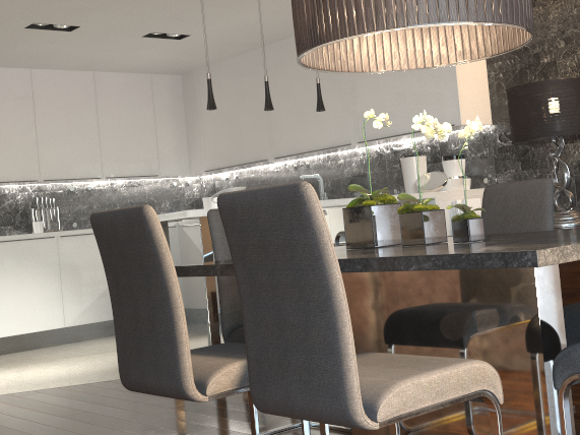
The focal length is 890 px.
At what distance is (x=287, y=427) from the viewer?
384cm

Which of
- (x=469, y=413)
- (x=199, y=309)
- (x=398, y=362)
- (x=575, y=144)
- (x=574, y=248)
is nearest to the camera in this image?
(x=574, y=248)

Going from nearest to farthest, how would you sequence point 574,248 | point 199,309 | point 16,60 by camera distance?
point 574,248, point 16,60, point 199,309

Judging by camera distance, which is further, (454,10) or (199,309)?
(199,309)

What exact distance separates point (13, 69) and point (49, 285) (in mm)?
1960

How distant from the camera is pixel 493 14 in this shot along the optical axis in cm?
263

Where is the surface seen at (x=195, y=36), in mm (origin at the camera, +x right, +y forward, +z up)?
(-779, 7461, 1508)

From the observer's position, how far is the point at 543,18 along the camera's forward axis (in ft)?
20.2

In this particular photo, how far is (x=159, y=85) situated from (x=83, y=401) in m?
4.66

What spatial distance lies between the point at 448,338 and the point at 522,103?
3.11 metres

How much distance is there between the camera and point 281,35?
303 inches

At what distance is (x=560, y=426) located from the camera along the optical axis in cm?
260

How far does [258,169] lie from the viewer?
8865 mm

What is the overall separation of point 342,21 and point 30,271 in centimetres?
584

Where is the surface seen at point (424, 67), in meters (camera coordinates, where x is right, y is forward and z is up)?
(0.51, 3.36, 0.57)

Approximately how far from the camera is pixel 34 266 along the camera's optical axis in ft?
26.0

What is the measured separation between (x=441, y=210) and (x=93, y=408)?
2.63 m

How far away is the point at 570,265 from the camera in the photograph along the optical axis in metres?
5.31

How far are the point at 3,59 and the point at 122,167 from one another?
1.55 m

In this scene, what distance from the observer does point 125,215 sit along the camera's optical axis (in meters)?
2.60

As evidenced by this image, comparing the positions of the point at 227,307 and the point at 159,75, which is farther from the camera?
the point at 159,75

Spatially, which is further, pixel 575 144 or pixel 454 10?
pixel 575 144

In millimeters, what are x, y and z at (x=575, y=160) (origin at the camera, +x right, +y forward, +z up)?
(1966, 6027, 395)
